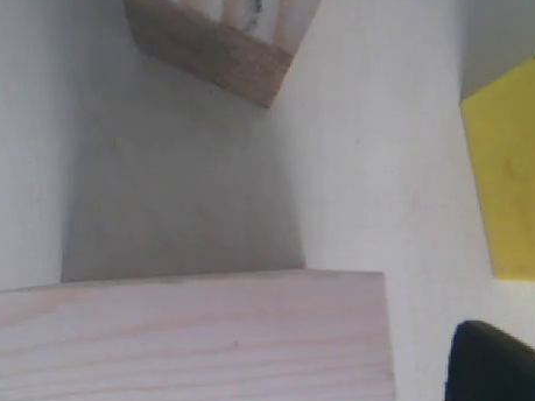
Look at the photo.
1. Pulled directly away from the camera, would the large pale wooden cube near (229, 393) lead the way ahead of the bright yellow cube near (526, 120)?
no
2. Suppose the bright yellow cube near (526, 120) leans over sideways onto the large pale wooden cube near (229, 393). Which side of the bright yellow cube near (526, 120) should be propped, left or right, camera's view?
left
3. If the arm reached for the image centre instead of the bright yellow cube near (526, 120), which way would it be off from the bright yellow cube near (526, 120), left or right?
left
4. If y increases upward from the bottom of the image, is the y of the large pale wooden cube near (229, 393) minus the y of the bright yellow cube near (526, 120) negative or positive?
negative
